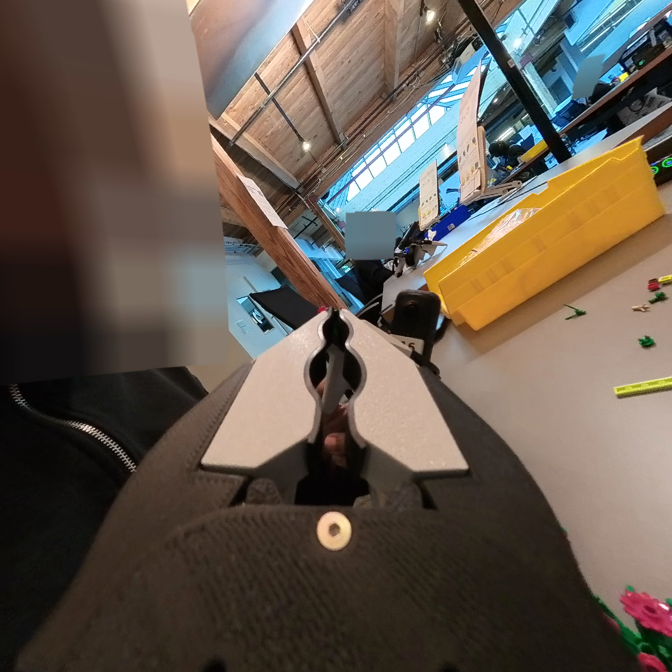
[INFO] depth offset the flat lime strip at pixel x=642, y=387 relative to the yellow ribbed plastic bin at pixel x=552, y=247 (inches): -7.8
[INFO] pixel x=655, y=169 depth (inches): 17.1
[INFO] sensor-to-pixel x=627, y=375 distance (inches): 8.2
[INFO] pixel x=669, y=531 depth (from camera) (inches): 5.1
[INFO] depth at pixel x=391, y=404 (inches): 3.1
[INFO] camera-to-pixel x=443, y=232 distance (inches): 75.5
